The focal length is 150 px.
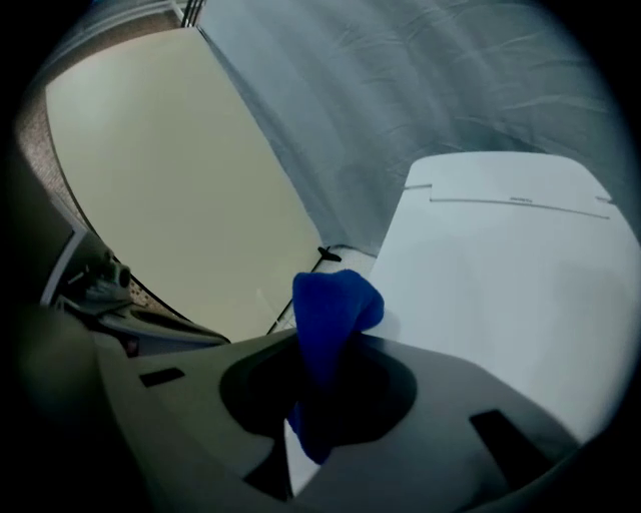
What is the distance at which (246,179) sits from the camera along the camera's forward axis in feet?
2.052

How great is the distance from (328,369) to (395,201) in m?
0.574

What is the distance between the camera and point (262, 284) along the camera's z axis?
28.89 inches

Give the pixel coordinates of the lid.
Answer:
(500, 281)

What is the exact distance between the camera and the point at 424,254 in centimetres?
14.9

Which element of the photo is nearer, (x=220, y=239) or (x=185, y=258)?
(x=185, y=258)

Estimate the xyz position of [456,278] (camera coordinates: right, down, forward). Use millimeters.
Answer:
(127, 22, 115)

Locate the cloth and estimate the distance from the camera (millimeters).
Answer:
[331, 312], 83 millimeters

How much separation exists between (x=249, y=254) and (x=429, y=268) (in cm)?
70.4

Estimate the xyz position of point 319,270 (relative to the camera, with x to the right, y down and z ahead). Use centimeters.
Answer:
(-1.3, 9.4, 94.6)

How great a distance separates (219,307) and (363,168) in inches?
32.49

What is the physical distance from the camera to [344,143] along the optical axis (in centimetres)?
47.3

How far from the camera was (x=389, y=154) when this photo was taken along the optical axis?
15.99 inches

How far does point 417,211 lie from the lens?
191 millimetres

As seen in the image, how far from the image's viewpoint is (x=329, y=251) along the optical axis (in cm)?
96.5

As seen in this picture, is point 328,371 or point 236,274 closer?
point 328,371

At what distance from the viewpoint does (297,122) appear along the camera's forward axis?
0.505m

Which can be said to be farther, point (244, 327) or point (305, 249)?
point (305, 249)

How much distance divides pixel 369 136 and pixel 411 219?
0.394 meters
